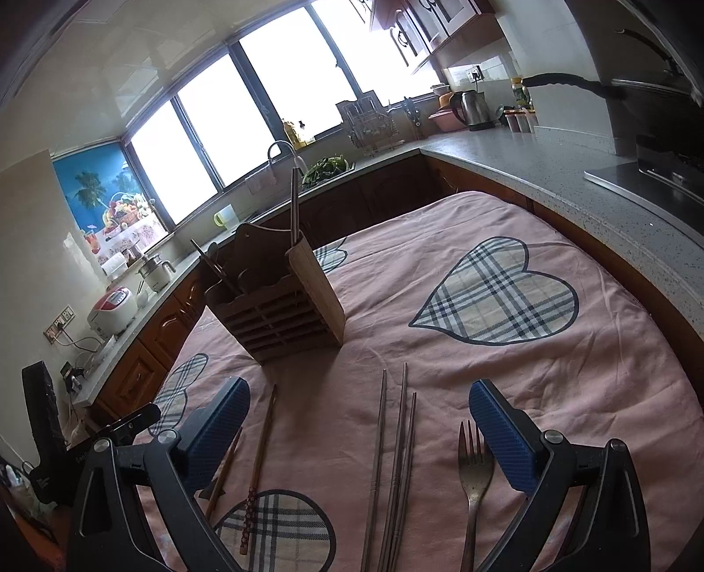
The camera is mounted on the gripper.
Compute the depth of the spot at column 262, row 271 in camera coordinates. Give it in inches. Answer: 13.0
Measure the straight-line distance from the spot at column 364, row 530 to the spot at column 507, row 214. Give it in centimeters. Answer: 49.1
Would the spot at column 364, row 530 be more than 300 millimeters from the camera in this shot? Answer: no
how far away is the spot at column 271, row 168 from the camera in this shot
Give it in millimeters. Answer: 1677
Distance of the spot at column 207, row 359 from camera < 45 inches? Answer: yes
